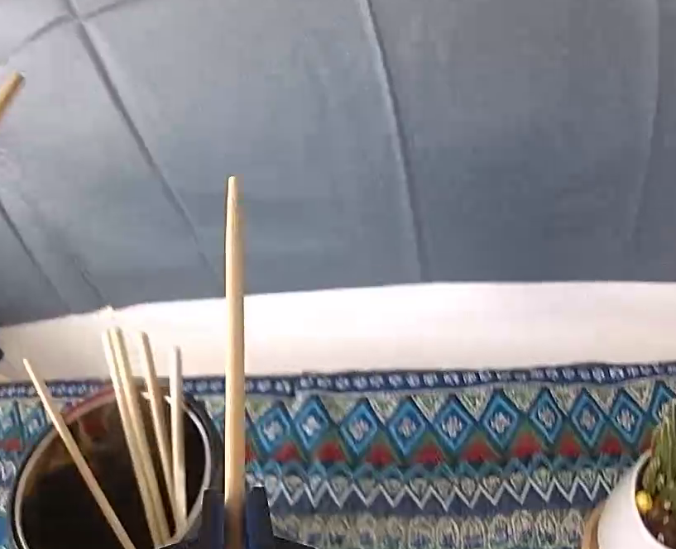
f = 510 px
The direct distance between pixel 512,545 and the patterned cloth at pixel 473,459 works out to 7.3cm.
The depth of pixel 347,421 is 38.3cm.
From the viewpoint of this photo, the chopstick holder at pixel 51,492 is 20.4cm away.
The picture puts the patterned cloth at pixel 473,459 at a depth of 34.2cm.
